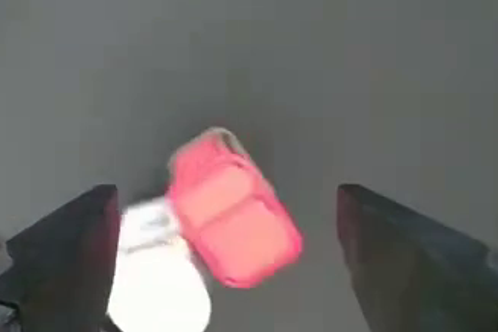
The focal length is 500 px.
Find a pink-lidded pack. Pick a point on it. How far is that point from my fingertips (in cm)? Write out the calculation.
Where the fingertips would meet: at (226, 214), depth ~ 11.0 cm
Pink-lidded pack: at (239, 229), depth ~ 25.7 cm
Forward = object depth - fingertip depth = 25.7 - 11.0 = 14.7 cm
Right of the fingertips ~ 2.1 cm
Down from the fingertips ~ 3.3 cm
Total distance = sqrt(forward**2 + right**2 + down**2) = sqrt(14.7**2 + 2.1**2 + 3.3**2) = 15.2 cm
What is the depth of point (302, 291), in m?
0.351
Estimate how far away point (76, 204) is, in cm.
9.5
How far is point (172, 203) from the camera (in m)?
0.264
